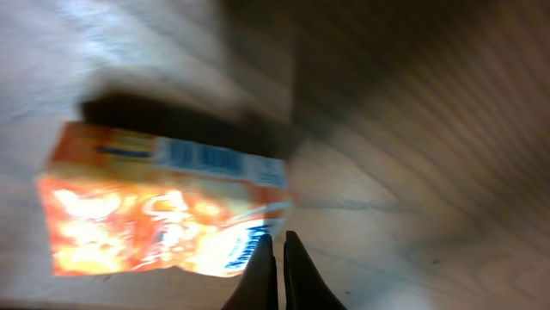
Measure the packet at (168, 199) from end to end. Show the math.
True span ≈ 7.1 cm
Endpoints: (41, 198), (291, 201)
Span in the image = sqrt((291 - 41)^2 + (201 - 198)^2) = 250 px
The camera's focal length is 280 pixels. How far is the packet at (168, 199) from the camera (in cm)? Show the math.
Distance from the camera = focal length * true span / span in the image = 280 * 7.1 / 250 = 8.0 cm
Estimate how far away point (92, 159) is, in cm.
7.4
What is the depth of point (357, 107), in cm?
10.2
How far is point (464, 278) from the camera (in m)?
0.269
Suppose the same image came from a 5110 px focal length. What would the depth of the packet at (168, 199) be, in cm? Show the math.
Distance from the camera = focal length * true span / span in the image = 5110 * 7.1 / 250 = 145.1 cm
